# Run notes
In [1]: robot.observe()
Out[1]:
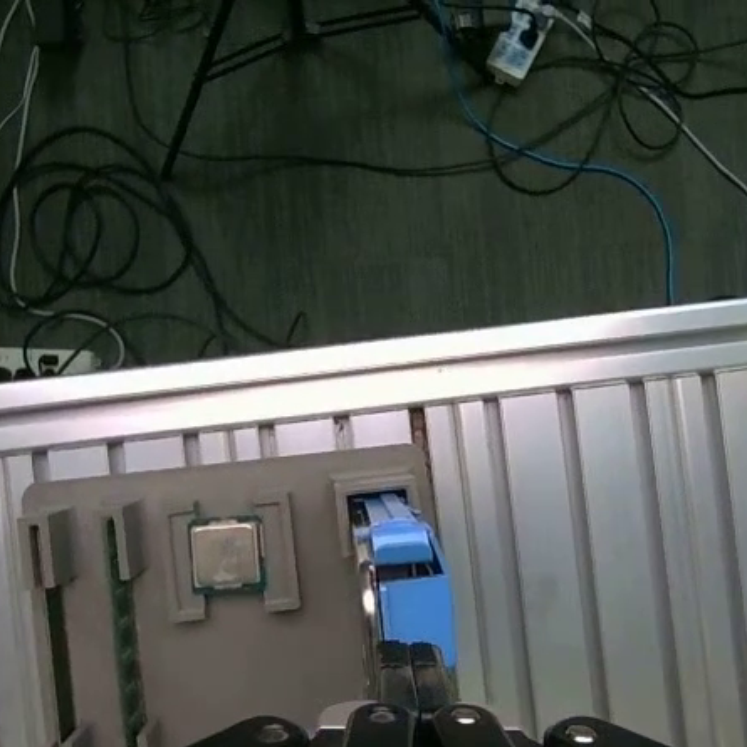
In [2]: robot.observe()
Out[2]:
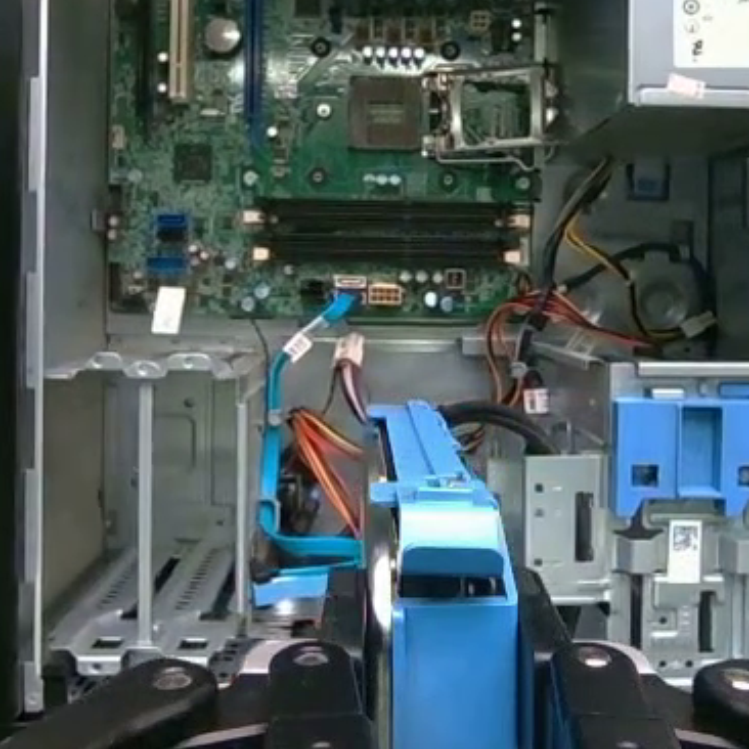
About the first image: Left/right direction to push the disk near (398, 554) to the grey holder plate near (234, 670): left.
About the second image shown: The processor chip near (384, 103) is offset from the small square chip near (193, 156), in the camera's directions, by 10.8 cm to the right, 3.1 cm up and 0.4 cm forward.
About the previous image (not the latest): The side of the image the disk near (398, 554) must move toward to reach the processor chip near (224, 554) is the left.
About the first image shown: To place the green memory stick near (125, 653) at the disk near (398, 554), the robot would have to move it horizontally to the right in the image.
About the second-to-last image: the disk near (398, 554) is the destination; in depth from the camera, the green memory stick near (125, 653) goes closer
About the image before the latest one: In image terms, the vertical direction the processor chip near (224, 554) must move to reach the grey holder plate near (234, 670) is down.
